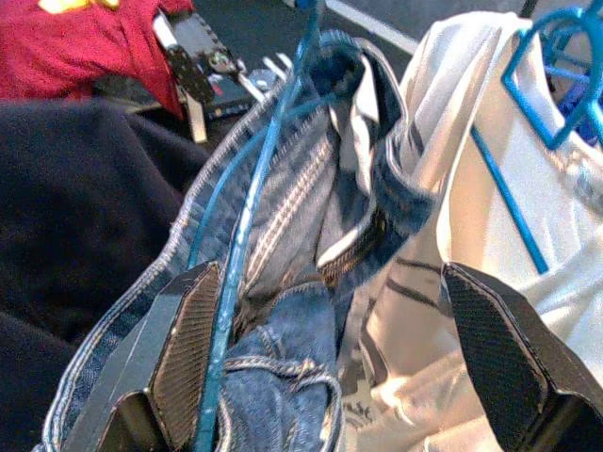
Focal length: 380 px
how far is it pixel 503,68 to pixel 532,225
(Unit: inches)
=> 4.8 in.
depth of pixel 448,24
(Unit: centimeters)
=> 31.5 cm.
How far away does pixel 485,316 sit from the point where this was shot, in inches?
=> 3.6 in.
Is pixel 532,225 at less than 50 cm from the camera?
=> Yes.
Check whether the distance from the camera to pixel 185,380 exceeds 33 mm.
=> Yes.
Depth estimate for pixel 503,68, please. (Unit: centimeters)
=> 29.1 cm.
